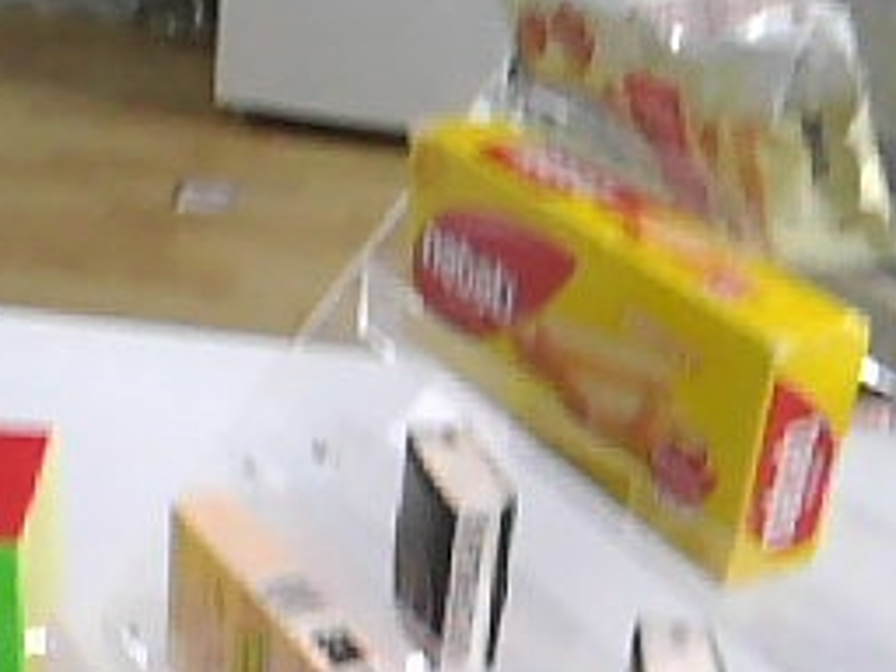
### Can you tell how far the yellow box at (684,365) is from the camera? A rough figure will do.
Its depth is about 0.51 metres.

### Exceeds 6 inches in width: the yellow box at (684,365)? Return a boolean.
false

